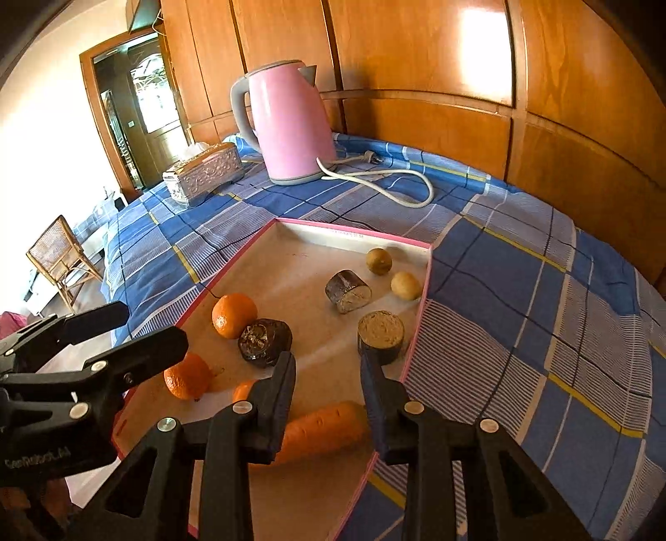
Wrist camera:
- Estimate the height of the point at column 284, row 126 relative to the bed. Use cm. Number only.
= 11.3
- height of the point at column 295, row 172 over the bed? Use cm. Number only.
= 2.2
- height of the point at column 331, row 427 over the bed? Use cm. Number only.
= 3.4
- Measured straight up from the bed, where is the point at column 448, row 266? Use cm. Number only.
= 0.0
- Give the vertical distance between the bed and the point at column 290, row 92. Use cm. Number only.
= 17.4
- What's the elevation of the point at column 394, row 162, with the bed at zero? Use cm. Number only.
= 0.0
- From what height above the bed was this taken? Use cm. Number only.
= 18.4
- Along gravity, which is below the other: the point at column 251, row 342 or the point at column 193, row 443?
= point at column 251, row 342
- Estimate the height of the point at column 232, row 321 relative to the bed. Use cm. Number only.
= 3.6
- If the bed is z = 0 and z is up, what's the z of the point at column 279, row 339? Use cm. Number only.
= 2.7
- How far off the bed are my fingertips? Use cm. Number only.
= 6.5
